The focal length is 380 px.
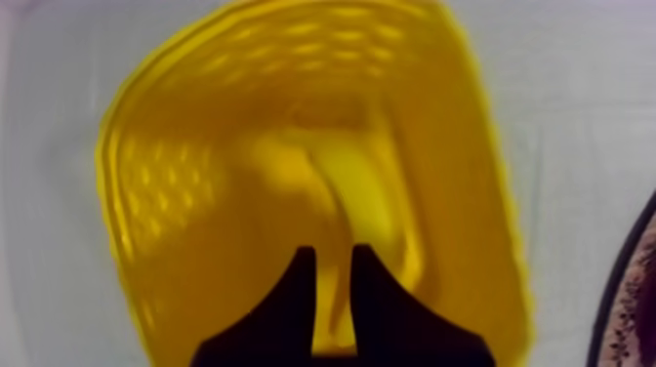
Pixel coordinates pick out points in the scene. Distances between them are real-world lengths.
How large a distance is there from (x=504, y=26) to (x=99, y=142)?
35.6 centimetres

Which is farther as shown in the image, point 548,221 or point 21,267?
point 21,267

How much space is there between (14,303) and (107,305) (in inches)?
7.19

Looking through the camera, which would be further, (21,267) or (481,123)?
(21,267)

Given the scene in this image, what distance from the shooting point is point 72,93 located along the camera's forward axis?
0.997 feet

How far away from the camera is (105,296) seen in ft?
0.98

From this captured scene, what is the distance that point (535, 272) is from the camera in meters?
0.24

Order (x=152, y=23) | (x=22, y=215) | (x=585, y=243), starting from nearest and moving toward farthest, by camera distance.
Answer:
(x=585, y=243)
(x=152, y=23)
(x=22, y=215)

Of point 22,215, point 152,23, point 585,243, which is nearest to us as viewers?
point 585,243

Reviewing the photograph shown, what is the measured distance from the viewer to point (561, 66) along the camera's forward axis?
0.24 meters

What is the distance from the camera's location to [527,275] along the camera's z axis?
24.5 centimetres

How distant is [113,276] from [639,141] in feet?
1.54

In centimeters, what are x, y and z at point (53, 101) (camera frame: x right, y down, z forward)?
(-28.6, -8.9, 31.0)

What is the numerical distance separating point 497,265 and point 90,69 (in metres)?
0.39

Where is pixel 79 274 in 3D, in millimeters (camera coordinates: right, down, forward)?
(-244, 87, 305)

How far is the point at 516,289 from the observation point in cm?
24.3

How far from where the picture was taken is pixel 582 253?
0.24 meters

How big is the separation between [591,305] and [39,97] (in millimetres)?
564

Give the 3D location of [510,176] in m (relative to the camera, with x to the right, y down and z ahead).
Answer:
(0.130, -0.007, 0.247)

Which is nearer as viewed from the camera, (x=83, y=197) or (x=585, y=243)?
(x=585, y=243)

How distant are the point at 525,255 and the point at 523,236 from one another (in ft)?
0.05

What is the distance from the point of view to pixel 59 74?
1.010 feet

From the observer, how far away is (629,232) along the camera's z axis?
0.23 m
